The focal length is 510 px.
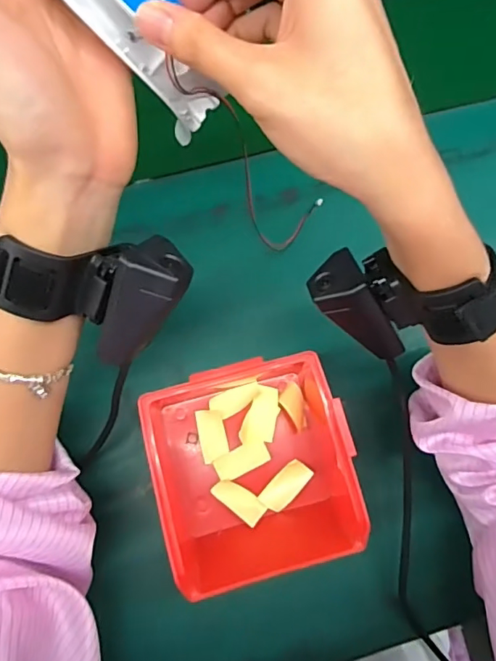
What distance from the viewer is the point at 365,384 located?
1.292 feet

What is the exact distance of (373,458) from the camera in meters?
0.39

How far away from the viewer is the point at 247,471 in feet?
1.22

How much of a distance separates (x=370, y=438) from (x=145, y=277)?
23.7 centimetres

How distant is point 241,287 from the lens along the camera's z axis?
0.40m

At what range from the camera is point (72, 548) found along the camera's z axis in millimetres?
290

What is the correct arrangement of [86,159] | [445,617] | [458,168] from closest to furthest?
[86,159], [445,617], [458,168]

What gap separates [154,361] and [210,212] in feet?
0.43

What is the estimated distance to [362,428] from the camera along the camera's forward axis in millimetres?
394

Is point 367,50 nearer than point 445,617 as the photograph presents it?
Yes

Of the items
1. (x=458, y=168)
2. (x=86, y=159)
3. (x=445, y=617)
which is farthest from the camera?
(x=458, y=168)

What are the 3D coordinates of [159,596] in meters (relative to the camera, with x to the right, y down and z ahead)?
(-0.063, 0.190, 0.361)

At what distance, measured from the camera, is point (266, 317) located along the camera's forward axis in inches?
16.02

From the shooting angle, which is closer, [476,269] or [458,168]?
[476,269]

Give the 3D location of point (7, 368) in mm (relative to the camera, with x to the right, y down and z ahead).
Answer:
(-121, 19, 255)

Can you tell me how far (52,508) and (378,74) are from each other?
0.27 metres

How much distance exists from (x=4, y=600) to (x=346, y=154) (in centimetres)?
27.7

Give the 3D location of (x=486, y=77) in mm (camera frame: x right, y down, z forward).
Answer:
(296, -315, 629)

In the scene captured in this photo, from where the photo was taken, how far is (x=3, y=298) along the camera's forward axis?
9.26 inches

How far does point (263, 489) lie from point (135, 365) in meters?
0.13

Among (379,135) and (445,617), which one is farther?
(445,617)

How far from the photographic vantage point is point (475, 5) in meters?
0.58

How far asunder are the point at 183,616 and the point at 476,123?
18.29 inches
